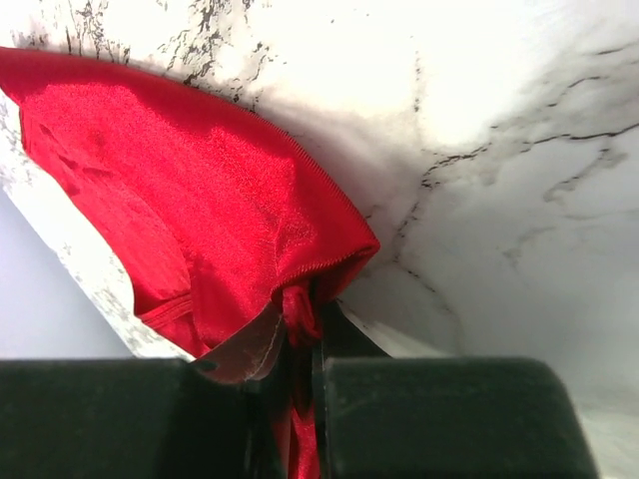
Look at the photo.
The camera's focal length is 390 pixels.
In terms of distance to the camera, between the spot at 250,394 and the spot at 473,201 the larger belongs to the spot at 473,201.
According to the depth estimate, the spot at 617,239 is 7.5 centimetres from the camera.
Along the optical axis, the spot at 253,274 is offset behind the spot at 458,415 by 14.4 centimetres.
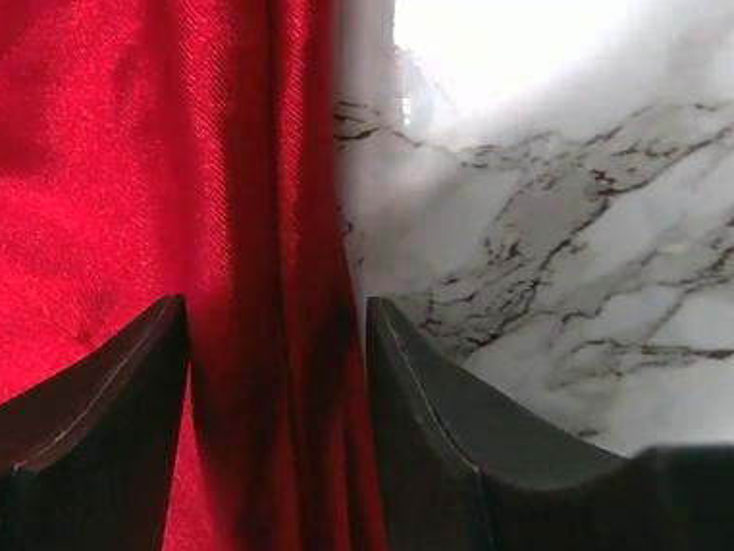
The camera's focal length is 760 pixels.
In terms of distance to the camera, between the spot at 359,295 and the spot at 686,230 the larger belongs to the spot at 359,295.
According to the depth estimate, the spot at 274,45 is 13.3 centimetres from the camera.
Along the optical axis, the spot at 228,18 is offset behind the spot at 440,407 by 3.3 centimetres.
